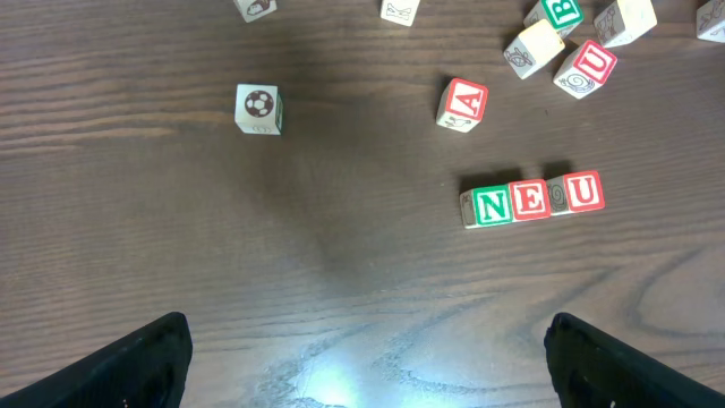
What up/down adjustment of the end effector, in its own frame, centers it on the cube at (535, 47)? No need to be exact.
Move 2 in up.
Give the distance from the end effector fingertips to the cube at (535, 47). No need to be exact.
The cube at (535, 47) is 12 in away.
